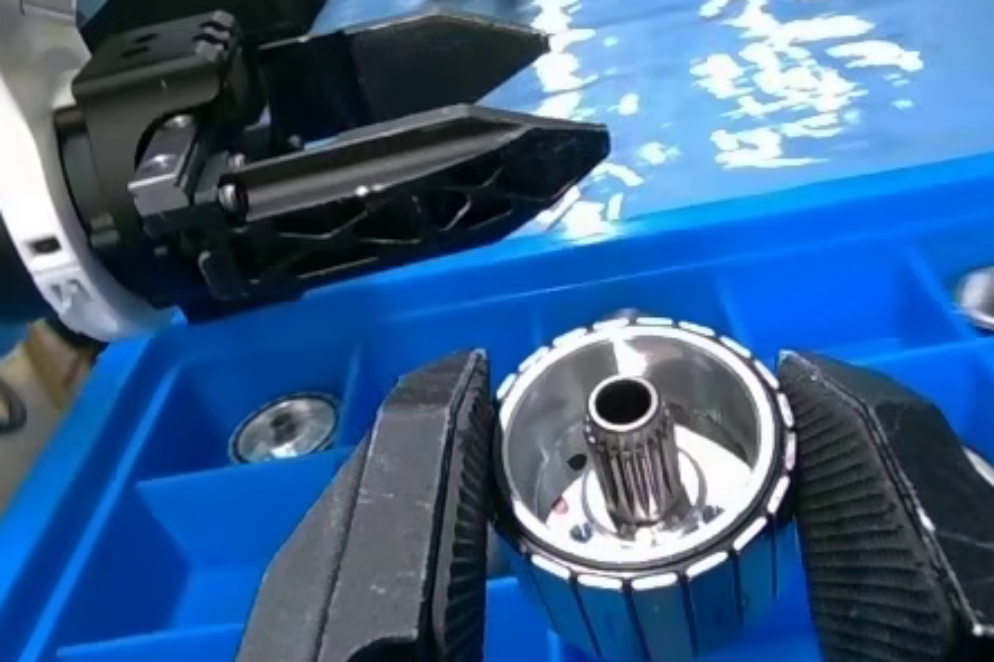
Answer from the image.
the metal roller at (641,477) grip opening	1.2 inches
